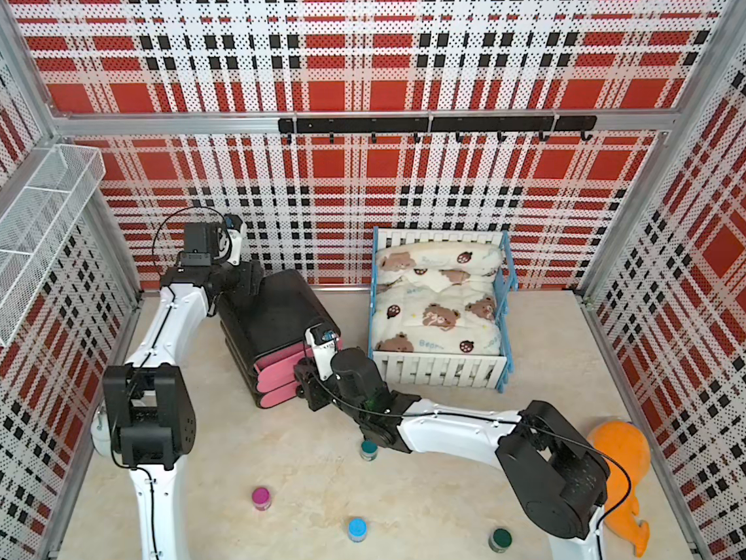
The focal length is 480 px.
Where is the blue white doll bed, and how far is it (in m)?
(442, 301), 1.085 m
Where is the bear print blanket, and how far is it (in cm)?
(432, 296), 110.3 cm
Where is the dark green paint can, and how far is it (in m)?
(500, 540), 0.818 m
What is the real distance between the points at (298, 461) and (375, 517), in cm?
18.5
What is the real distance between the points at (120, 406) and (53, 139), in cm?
62.0
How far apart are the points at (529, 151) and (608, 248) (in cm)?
33.6
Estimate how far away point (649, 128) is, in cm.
94.8
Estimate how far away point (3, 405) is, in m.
0.804
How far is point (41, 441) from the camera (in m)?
0.903
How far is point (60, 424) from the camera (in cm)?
96.7
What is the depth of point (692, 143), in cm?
91.1
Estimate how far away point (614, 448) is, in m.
0.861
